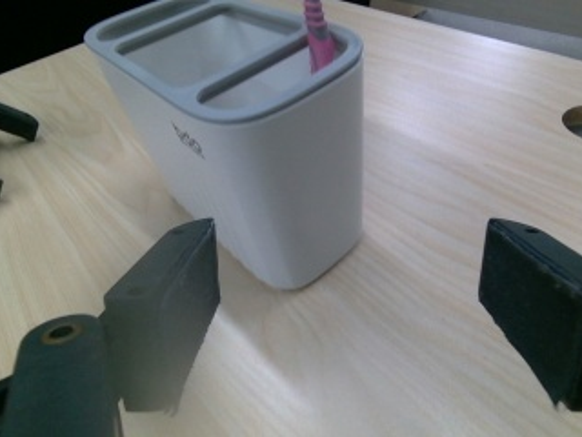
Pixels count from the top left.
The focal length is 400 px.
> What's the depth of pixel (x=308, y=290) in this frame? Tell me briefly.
Its depth is about 0.215 m.
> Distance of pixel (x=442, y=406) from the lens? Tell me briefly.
It's about 0.164 m away.
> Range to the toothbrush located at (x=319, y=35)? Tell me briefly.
Its depth is about 0.161 m.
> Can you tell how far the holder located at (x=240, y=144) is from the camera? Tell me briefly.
Estimated at 0.140 m.
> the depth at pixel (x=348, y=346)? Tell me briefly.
Around 0.189 m.
